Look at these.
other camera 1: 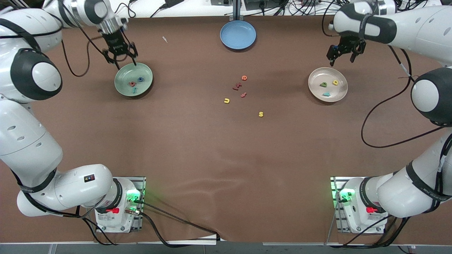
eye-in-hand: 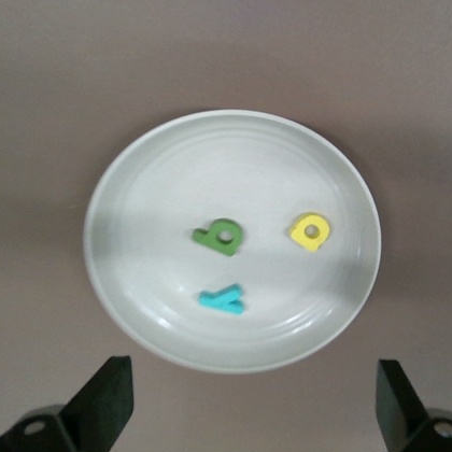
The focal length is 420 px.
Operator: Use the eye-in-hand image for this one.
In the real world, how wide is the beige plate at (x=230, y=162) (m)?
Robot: 0.198 meters.
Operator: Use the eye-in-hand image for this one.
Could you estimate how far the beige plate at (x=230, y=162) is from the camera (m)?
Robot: 0.279 meters.
